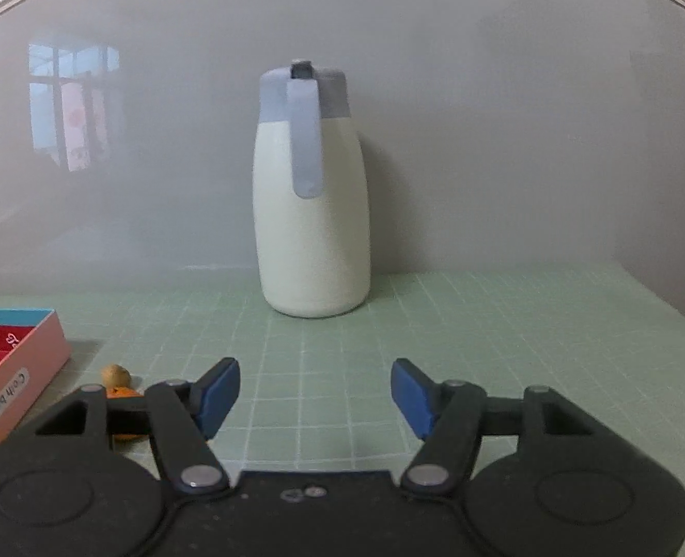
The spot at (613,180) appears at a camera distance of 51.3 centimeters.
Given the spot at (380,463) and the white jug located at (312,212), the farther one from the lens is the white jug located at (312,212).
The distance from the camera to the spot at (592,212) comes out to 53.1 centimeters.
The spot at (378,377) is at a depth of 32.9 centimeters.
